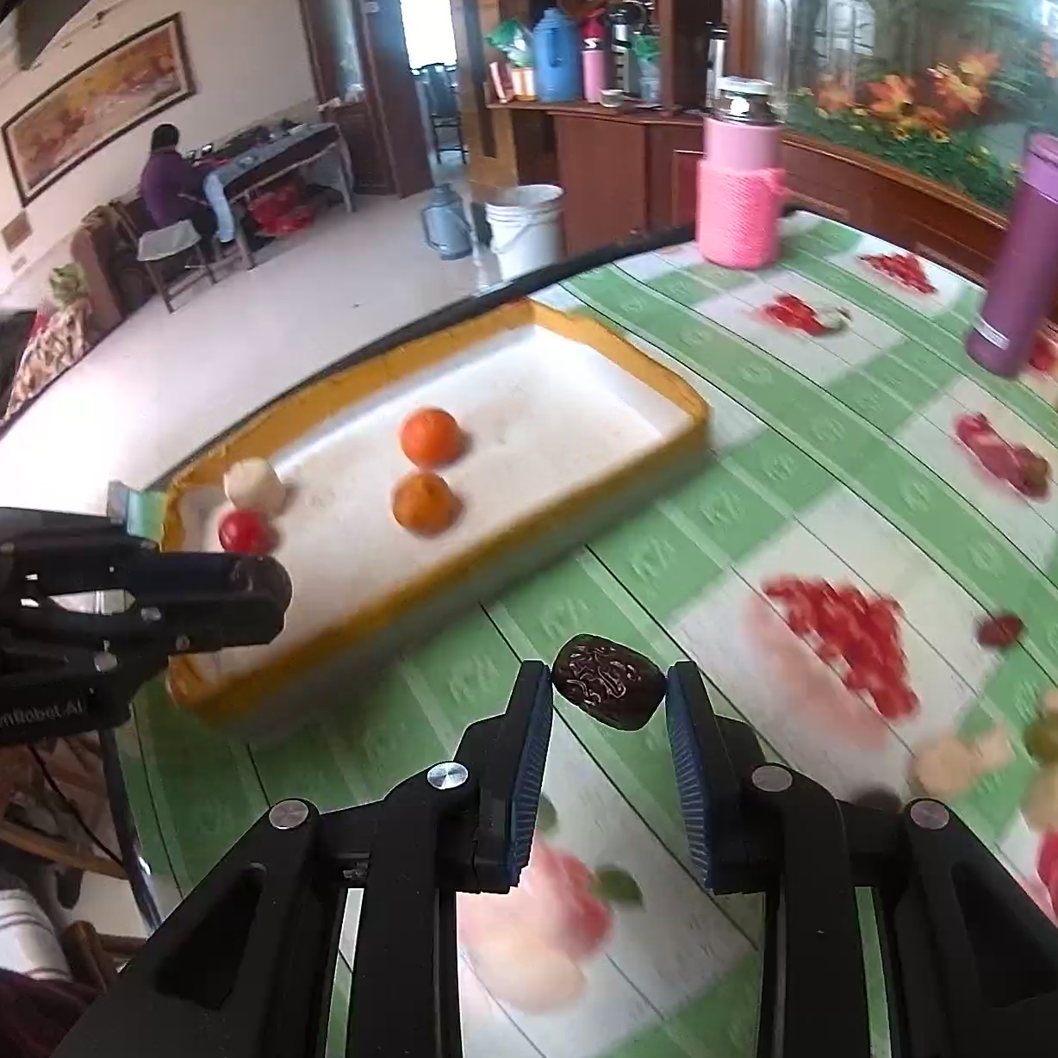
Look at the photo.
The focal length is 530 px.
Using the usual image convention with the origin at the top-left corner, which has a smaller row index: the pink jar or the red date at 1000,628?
the pink jar
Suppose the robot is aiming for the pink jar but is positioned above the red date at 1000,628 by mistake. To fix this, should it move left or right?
left
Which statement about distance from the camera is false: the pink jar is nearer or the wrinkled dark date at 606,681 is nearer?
the pink jar is nearer
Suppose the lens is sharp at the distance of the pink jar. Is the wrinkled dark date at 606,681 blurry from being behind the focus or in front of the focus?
in front of the focus
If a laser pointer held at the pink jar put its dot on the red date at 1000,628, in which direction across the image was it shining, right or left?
right
